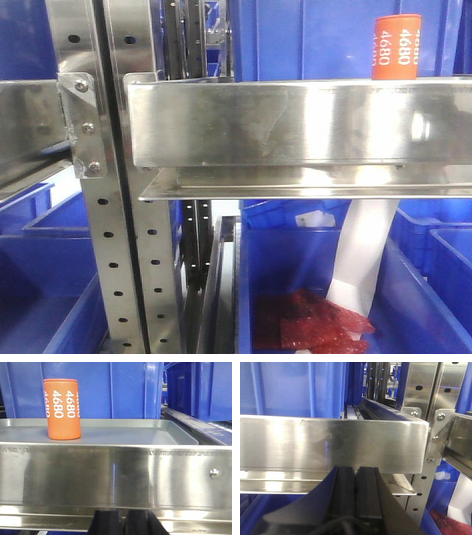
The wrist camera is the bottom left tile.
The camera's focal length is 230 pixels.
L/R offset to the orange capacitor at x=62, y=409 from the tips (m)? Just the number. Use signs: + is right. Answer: -0.08
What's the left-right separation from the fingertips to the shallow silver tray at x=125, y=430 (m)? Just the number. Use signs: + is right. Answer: 0.01
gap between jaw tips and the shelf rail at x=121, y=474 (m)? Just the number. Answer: 0.09
